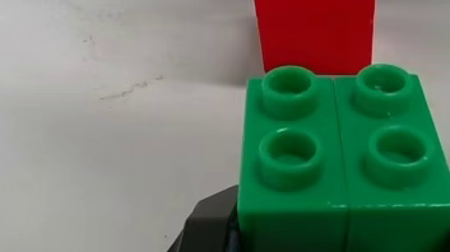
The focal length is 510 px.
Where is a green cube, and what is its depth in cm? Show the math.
Position in the image: (293, 209)
Endpoints: (241, 175), (343, 175)
Size in pixels = 343 - 241 = 102 px
Physical size ≈ 1.6 cm
Distance = focal length × physical size / size in pixels = 510 × 1.6 / 102 = 8.0 cm
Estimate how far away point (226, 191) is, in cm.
8.7
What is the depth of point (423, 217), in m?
0.074
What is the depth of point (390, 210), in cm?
7.3
